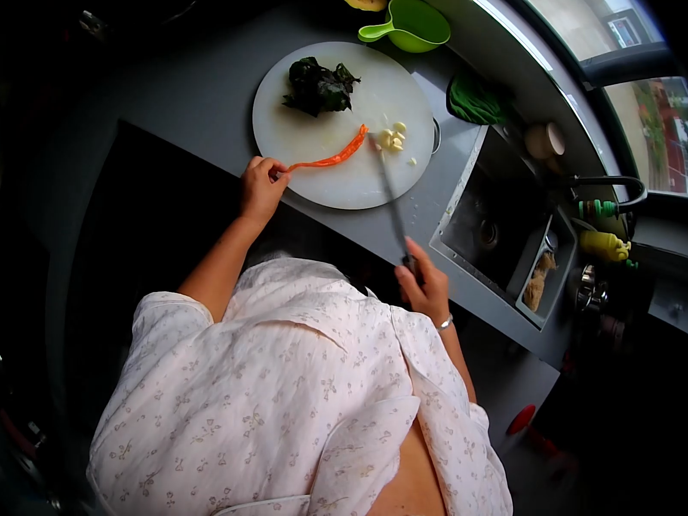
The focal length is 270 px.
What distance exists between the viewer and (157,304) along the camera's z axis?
246 mm

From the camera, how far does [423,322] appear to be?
0.34 m

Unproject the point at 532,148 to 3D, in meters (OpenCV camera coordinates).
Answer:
(0.561, -0.309, 0.581)

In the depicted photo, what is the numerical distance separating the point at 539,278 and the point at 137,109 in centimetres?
129.0

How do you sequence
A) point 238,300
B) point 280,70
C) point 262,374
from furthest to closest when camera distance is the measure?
point 280,70 → point 238,300 → point 262,374

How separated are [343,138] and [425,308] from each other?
335mm

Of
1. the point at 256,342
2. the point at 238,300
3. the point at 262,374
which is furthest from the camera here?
the point at 238,300

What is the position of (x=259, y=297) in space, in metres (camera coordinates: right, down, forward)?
(-0.115, 0.055, 0.349)

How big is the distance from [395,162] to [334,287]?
29.7 centimetres

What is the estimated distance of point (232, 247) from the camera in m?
0.36

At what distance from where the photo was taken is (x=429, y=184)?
54.9cm

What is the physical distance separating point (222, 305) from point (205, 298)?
0.04 meters

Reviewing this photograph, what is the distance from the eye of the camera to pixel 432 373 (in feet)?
0.80

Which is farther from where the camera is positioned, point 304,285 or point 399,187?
point 399,187

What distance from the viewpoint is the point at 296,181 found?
0.47 meters

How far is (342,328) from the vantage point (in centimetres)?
22.0

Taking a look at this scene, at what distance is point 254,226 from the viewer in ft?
1.26

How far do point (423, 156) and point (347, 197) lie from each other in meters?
0.19

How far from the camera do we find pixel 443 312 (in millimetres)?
391

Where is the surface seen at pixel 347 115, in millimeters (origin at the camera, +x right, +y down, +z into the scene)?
(11, -271, 456)

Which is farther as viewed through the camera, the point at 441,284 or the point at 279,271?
the point at 279,271

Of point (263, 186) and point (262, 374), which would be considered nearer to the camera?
point (262, 374)

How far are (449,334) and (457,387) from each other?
0.537ft
